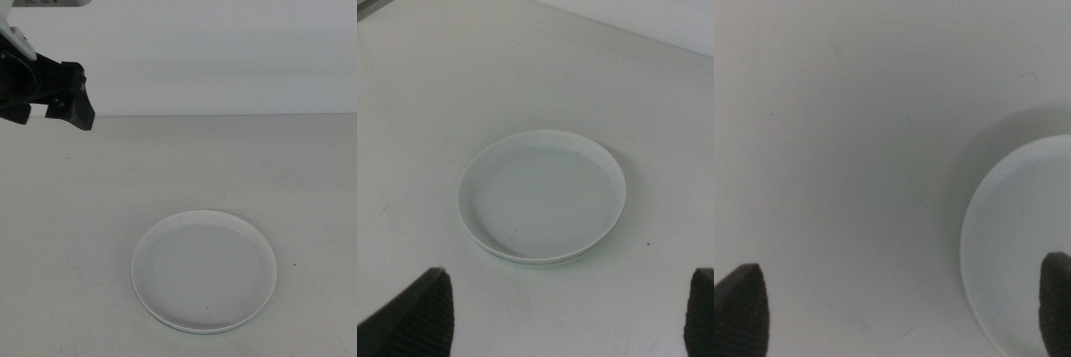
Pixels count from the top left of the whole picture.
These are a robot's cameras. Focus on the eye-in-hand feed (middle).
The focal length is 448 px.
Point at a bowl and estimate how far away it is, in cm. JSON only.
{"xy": [542, 193], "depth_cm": 52.0}
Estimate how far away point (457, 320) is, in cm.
43.3
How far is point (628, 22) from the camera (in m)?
0.708
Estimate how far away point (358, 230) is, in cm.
50.9
